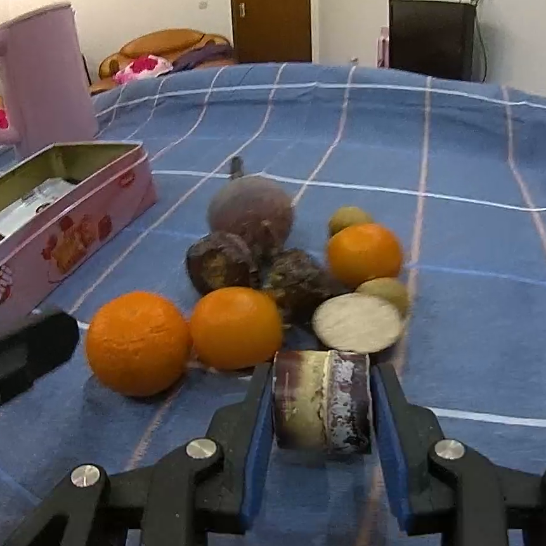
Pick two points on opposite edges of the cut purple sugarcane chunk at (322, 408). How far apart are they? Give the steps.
Real size ~ 3.1 cm
Edges: (322, 350), (322, 453)
Apparent size = 453 - 350 = 103 px
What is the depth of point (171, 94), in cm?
46.1
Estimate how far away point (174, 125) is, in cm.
43.9
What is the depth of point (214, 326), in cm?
15.1
